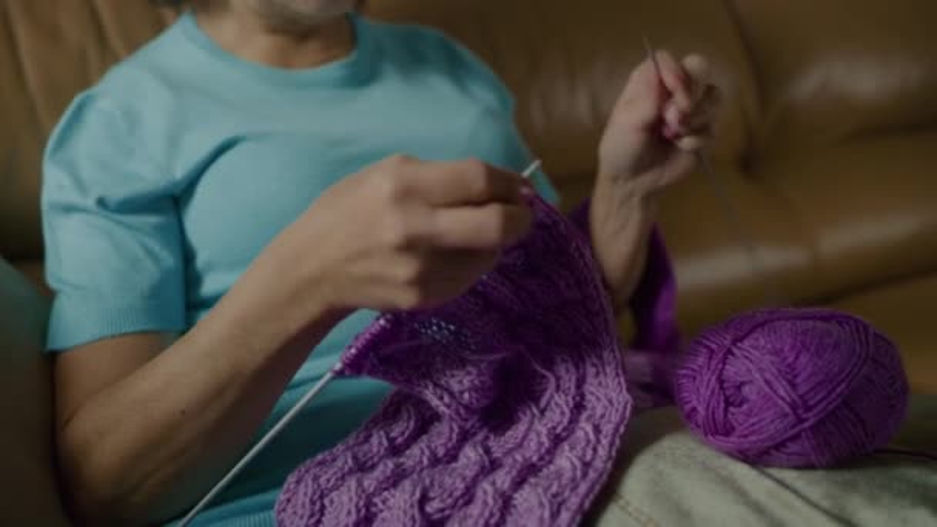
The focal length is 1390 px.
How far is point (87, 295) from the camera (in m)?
1.075
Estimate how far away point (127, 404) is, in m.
1.002
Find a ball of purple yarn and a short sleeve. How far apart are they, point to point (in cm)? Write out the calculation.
Ball of purple yarn: at (792, 389), depth ≈ 97.2 cm
Short sleeve: at (110, 231), depth ≈ 110.3 cm
Gap across the image ≈ 52.2 cm
Depth gap = 110.3 - 97.2 = 13.1 cm
Straight-line distance = √(gap across the image² + depth gap²) = √(52.2² + 13.1²) = 53.8 cm
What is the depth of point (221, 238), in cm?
113.0
